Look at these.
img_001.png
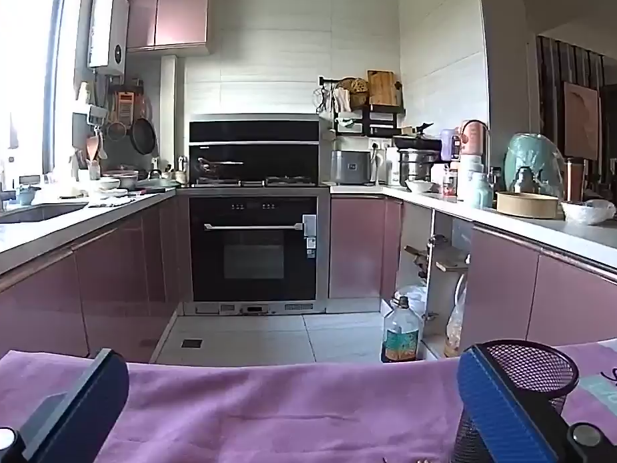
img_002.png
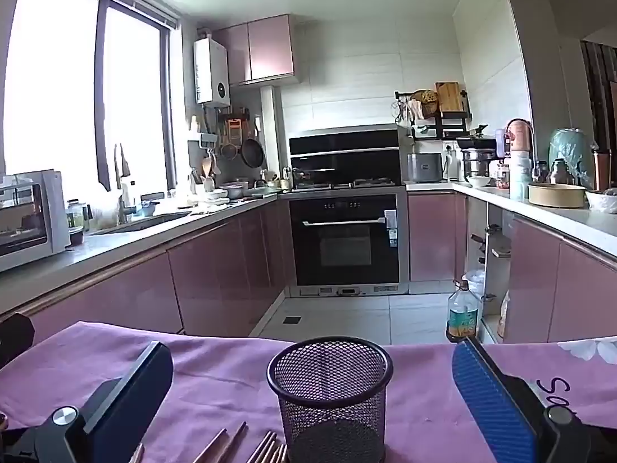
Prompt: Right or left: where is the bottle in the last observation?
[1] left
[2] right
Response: 2

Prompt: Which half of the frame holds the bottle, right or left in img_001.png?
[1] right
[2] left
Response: 1

